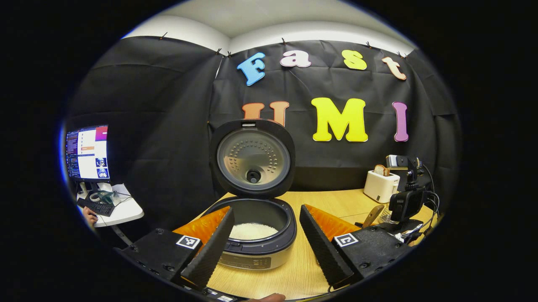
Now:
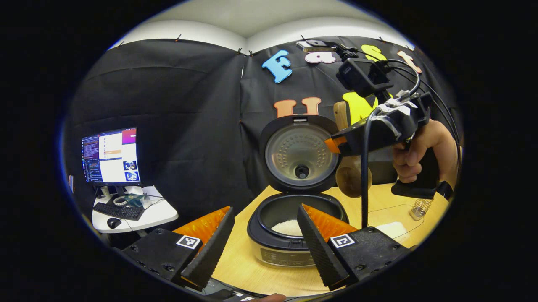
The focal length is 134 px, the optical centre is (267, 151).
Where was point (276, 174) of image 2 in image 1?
[228, 177]
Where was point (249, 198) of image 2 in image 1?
[214, 200]
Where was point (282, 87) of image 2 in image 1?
[253, 90]
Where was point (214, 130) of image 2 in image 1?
[182, 130]
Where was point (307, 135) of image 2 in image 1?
[257, 140]
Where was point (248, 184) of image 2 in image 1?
[213, 186]
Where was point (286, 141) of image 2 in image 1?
[236, 145]
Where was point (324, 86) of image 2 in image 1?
[294, 90]
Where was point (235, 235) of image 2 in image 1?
hidden
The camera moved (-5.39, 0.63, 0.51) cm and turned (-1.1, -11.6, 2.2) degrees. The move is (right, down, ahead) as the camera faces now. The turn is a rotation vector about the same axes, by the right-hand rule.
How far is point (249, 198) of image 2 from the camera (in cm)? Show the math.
In image 1: (214, 200)
Lens distortion: too large to triangulate
Depth by eye ≈ 98.3 cm
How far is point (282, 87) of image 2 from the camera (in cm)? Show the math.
In image 1: (253, 90)
Lens distortion: too large to triangulate
Depth by eye ≈ 79.8 cm
